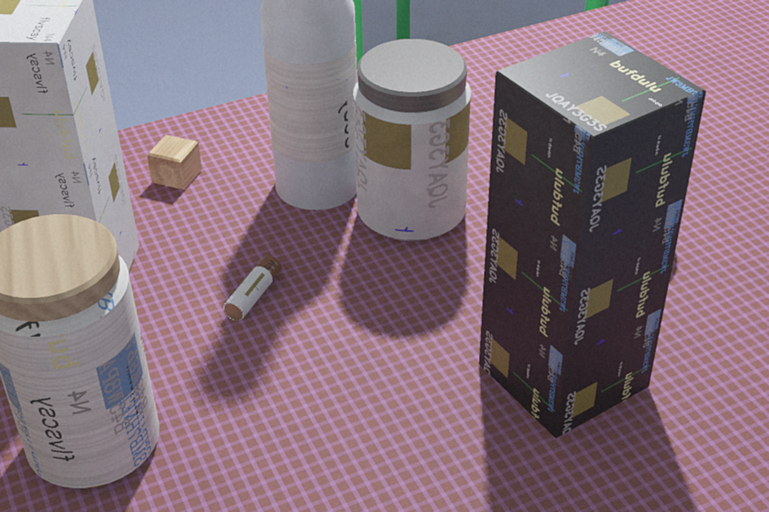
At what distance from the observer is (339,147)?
77.1cm

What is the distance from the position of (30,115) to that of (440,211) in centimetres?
26.6

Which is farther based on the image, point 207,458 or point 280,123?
point 280,123

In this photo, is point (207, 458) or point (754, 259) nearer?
point (207, 458)

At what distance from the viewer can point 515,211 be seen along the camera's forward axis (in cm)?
58.3

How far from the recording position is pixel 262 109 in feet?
2.94

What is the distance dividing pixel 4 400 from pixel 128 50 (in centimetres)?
177.5

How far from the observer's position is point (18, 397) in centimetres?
56.9

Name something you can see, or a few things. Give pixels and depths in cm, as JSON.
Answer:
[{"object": "cube", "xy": [175, 162], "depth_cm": 80.1}, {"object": "box", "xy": [583, 224], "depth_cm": 53.8}]

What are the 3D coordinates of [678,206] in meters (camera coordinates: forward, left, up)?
(0.576, -0.147, 0.025)

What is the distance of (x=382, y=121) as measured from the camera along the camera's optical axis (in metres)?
0.71

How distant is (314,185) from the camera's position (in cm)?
78.3

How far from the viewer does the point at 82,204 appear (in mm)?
664

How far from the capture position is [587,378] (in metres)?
0.62

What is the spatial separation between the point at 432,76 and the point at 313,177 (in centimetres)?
12.0

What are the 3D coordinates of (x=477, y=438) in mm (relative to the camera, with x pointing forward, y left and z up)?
(636, -51, -101)

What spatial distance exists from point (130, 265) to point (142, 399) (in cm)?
16.7

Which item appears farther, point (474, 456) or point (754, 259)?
point (754, 259)
